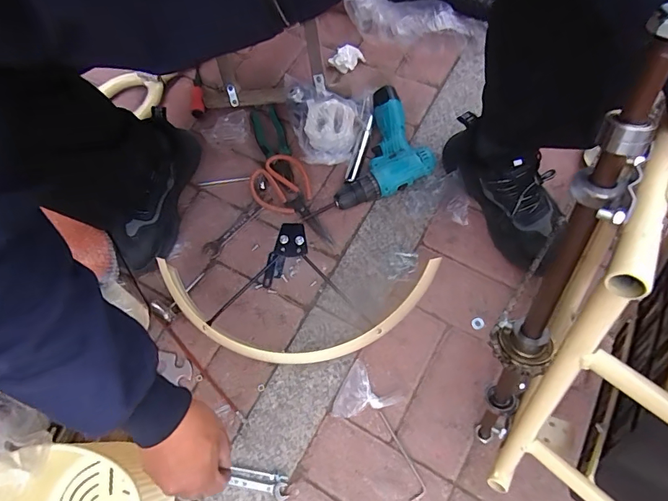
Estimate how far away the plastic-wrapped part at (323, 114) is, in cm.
79.7
